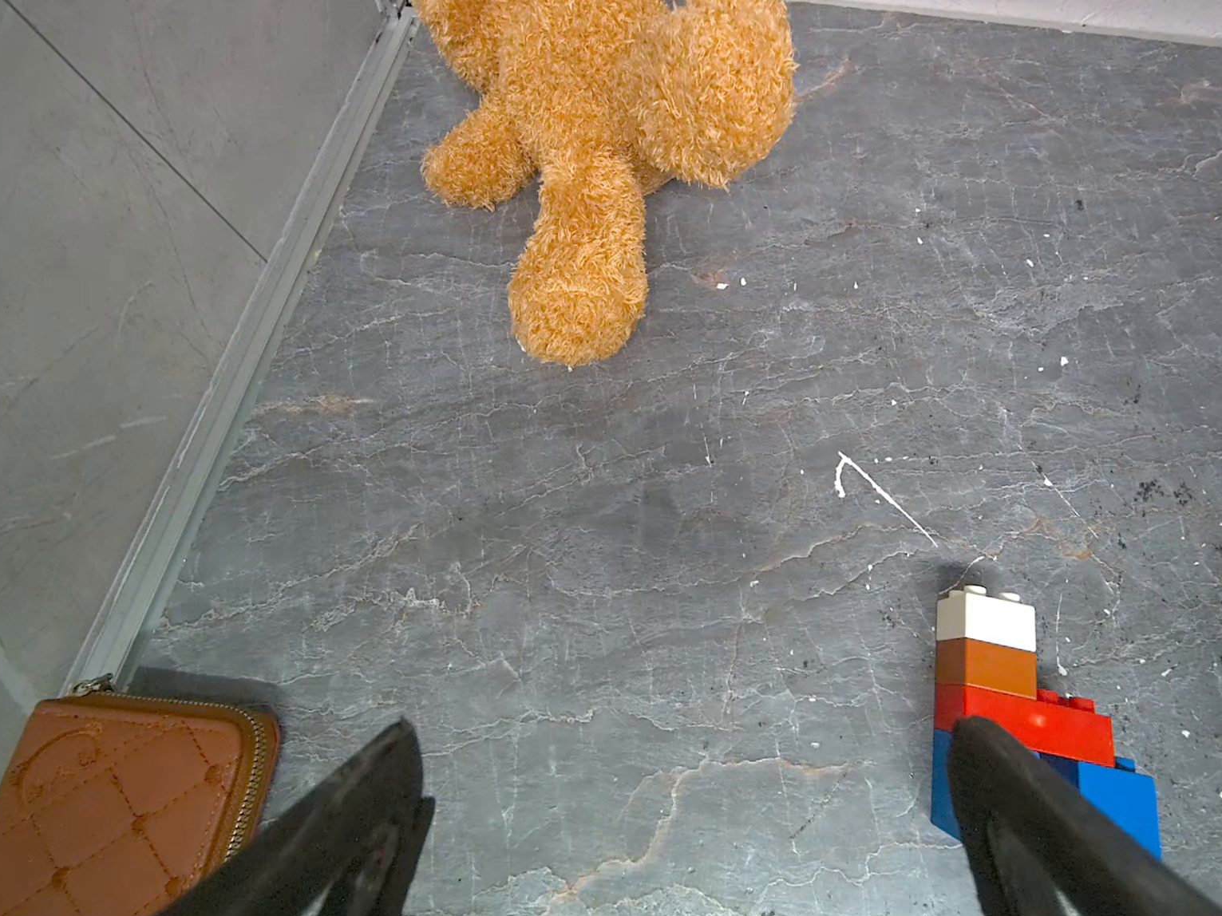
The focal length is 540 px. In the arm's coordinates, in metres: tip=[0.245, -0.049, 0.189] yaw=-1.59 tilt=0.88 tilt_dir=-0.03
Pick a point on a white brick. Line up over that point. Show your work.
White brick: pixel (985, 621)
Spot straight below the gripper: (686, 726)
Gap right in the image ≈ 0.137 m
Gap up in the image ≈ 0.041 m
Image right, in the arm's axes = (cos(yaw), sin(yaw)) = (cos(-1.59), sin(-1.59)) = (-0.019, -1.000)
Image up, in the arm's axes = (-sin(yaw), cos(yaw)) = (1.000, -0.019)
Move = gap right × image right + gap up × image up = 0.137 × (-0.019, -1.000) + 0.041 × (1.000, -0.019) = (0.038, -0.138) m
Goal = tip + move = (0.245, -0.049) + (0.038, -0.138) = (0.283, -0.187) m
Distance to move = √(0.038² + (-0.138)²) = 0.143 m
Lined up already (within 0.02 m)? 0.143 ≥ 0.02, so no
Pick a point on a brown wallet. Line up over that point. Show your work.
Brown wallet: pixel (92, 812)
Spot straight below the gripper: (686, 726)
Gap right in the image ≈ -0.243 m
Gap up in the image ≈ -0.029 m
Image right, in the arm's axes = (cos(yaw), sin(yaw)) = (cos(-1.59), sin(-1.59)) = (-0.019, -1.000)
Image up, in the arm's axes = (-sin(yaw), cos(yaw)) = (1.000, -0.019)
Move = gap right × image right + gap up × image up = -0.243 × (-0.019, -1.000) + (-0.029) × (1.000, -0.019) = (-0.024, 0.244) m
Goal = tip + move = (0.245, -0.049) + (-0.024, 0.244) = (0.221, 0.195) m
Distance to move = √((-0.024)² + 0.244²) = 0.245 m
Lined up already (within 0.02 m)? 0.245 ≥ 0.02, so no
